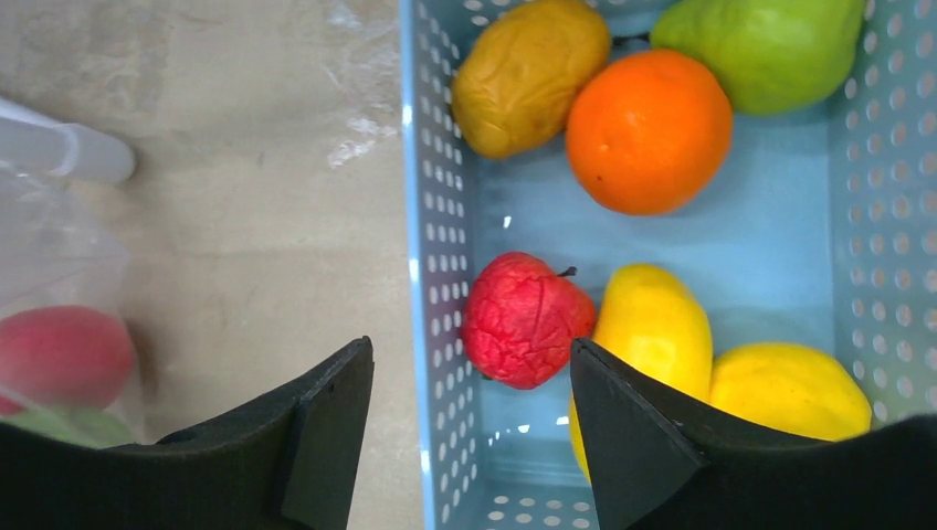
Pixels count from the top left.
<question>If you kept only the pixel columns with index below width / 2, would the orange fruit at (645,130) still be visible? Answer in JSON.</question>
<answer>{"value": "no"}</answer>
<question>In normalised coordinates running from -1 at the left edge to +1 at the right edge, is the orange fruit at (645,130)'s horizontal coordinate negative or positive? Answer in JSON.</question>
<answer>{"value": "positive"}</answer>
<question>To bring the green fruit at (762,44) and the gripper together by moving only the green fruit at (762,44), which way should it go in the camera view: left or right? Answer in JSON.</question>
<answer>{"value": "left"}</answer>
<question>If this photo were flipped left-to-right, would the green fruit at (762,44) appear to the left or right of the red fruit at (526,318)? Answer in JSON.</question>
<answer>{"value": "left"}</answer>
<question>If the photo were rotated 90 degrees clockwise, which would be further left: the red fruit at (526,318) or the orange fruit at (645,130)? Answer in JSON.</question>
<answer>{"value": "the red fruit"}</answer>
